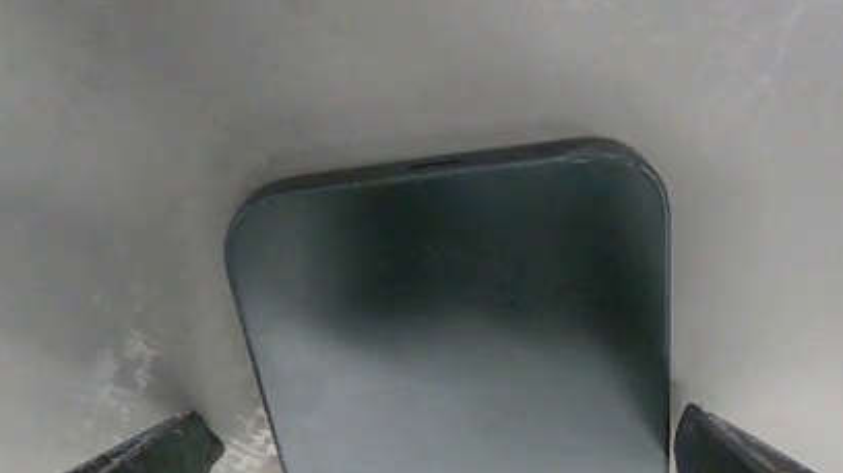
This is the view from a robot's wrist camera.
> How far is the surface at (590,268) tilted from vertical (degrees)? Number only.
89
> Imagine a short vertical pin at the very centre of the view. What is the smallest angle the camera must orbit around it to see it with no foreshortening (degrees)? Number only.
68
